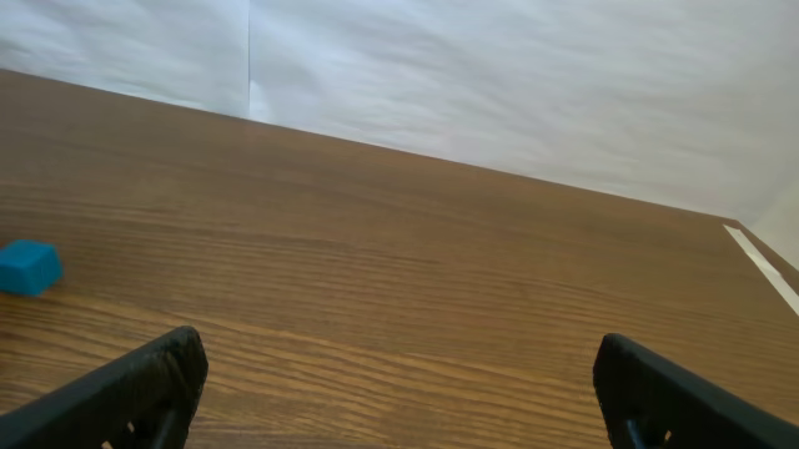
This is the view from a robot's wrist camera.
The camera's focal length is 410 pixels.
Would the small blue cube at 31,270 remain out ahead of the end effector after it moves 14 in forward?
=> No.
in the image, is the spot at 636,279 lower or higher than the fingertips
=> Higher.
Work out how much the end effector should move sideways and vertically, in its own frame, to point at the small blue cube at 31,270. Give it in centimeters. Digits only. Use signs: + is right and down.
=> [-25.6, 8.4]
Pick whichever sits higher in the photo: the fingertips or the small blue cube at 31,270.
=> The small blue cube at 31,270.
